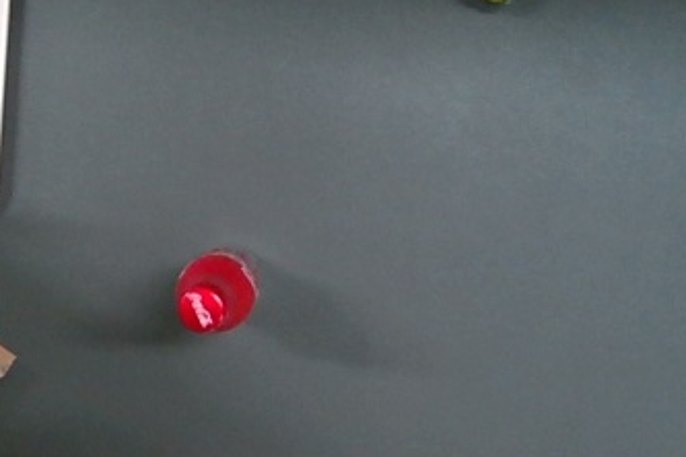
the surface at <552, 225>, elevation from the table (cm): 0
